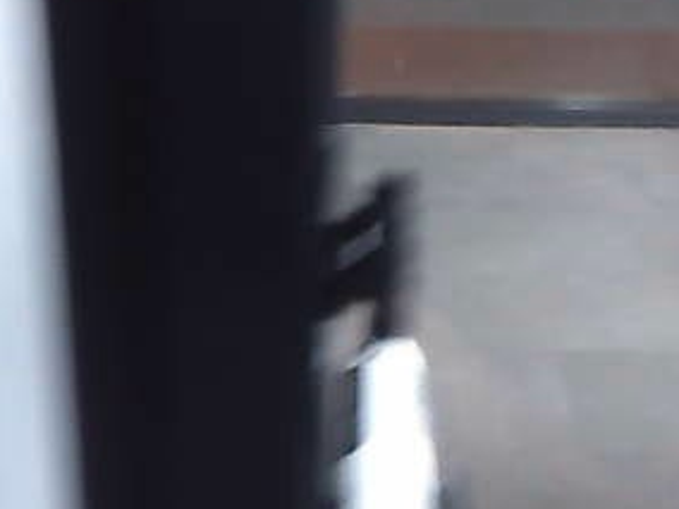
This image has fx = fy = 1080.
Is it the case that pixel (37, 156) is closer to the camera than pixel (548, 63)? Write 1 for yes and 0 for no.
1
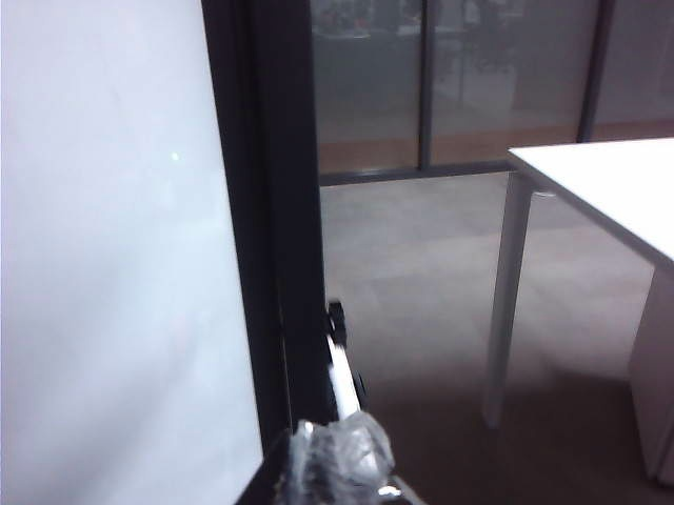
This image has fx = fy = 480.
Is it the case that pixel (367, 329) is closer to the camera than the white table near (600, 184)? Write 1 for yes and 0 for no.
0
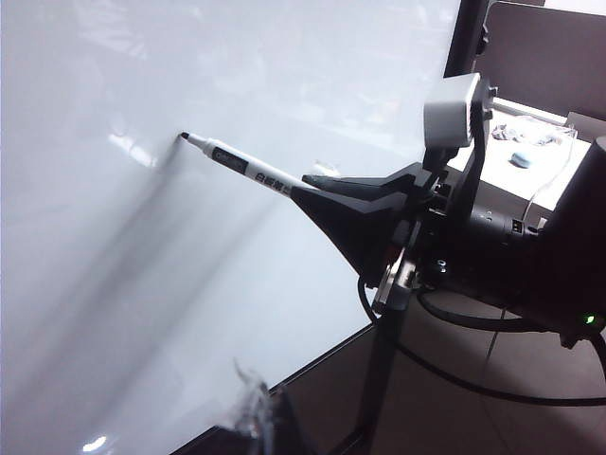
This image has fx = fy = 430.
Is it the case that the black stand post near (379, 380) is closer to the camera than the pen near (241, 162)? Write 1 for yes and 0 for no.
0
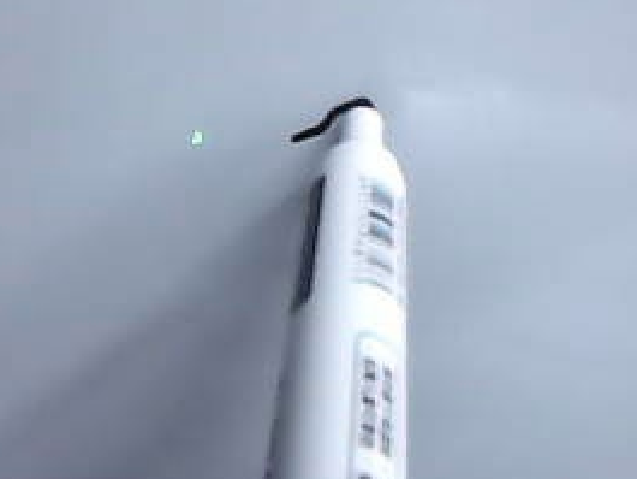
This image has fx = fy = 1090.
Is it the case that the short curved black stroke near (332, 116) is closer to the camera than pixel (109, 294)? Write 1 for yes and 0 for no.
1
